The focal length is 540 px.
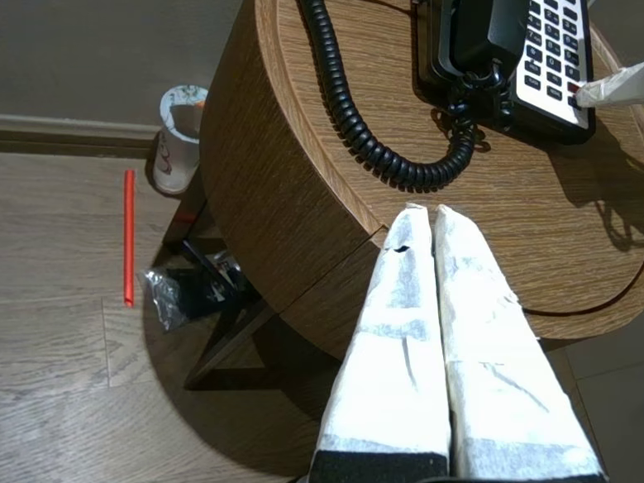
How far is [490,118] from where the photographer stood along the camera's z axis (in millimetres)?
377

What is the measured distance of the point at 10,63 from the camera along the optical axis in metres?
0.713

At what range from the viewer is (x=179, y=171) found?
34.57 inches

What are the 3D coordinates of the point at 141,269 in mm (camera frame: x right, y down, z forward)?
(-271, 43, 847)

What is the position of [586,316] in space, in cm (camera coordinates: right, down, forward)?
(18.9, 5.4, 36.4)

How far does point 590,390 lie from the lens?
1044 millimetres

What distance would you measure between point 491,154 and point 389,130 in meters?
0.091

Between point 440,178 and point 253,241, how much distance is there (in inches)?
5.63

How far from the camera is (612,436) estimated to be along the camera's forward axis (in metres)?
1.000

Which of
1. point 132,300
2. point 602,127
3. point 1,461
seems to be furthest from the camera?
point 132,300

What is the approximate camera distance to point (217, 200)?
0.427 meters

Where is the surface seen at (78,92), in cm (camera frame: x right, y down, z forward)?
(-33.7, -20.8, 78.9)

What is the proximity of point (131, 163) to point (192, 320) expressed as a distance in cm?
27.9

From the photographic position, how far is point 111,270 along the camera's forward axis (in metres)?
0.828

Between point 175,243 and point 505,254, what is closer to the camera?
point 505,254

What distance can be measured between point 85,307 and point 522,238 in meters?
0.640

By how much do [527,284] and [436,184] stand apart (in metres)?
0.096

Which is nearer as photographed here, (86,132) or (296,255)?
(296,255)

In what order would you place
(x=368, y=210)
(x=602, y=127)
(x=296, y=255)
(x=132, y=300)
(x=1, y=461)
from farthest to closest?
(x=132, y=300)
(x=1, y=461)
(x=602, y=127)
(x=296, y=255)
(x=368, y=210)

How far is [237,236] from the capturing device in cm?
41.4

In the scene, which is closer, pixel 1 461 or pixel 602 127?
pixel 602 127

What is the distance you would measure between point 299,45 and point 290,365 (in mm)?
624

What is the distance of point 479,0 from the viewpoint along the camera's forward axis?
0.351m
